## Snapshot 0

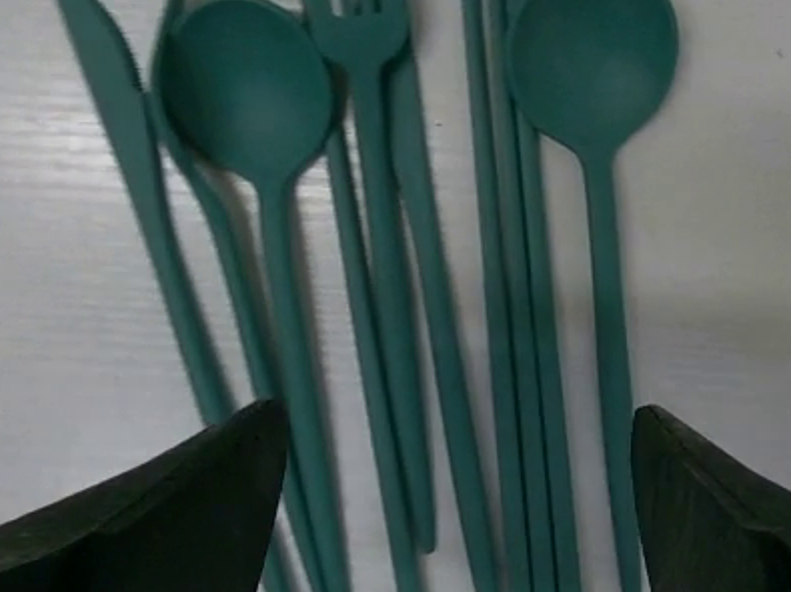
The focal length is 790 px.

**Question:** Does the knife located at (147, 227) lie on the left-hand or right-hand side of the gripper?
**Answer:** Left, I think.

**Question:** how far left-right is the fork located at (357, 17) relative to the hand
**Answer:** Approximately 26 millimetres to the left.

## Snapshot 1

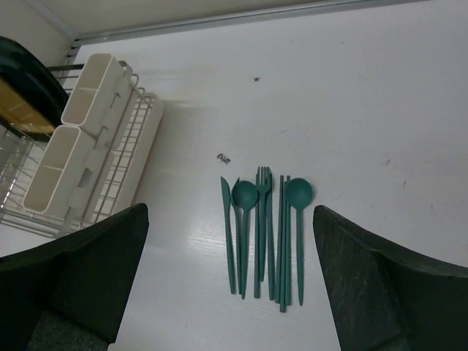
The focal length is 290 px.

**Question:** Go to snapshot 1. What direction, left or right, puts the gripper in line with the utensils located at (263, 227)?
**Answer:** Right.

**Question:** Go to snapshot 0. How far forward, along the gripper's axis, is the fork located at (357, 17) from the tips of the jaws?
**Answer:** Around 98 millimetres to go.

